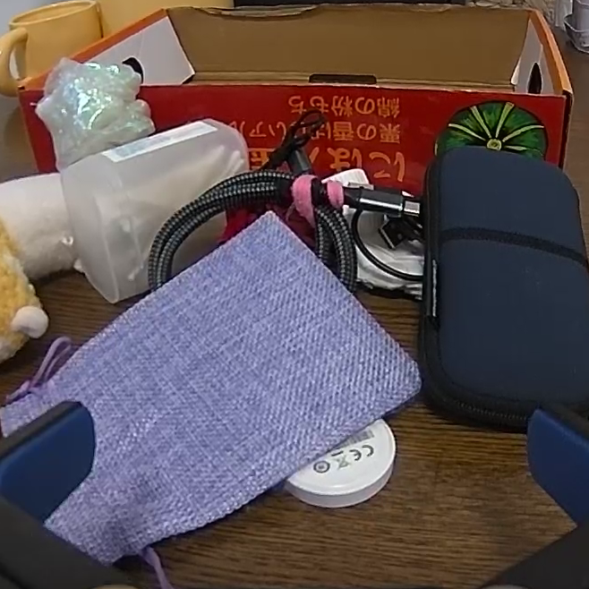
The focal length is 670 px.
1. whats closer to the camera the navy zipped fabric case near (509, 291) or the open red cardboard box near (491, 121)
The navy zipped fabric case
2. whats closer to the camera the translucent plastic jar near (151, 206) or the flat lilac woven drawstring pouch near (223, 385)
The flat lilac woven drawstring pouch
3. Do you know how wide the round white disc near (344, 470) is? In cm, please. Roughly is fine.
2 centimetres
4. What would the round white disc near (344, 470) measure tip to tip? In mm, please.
35 millimetres
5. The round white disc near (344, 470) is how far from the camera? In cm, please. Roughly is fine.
21 centimetres
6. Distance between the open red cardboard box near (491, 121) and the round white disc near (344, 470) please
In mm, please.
198 millimetres
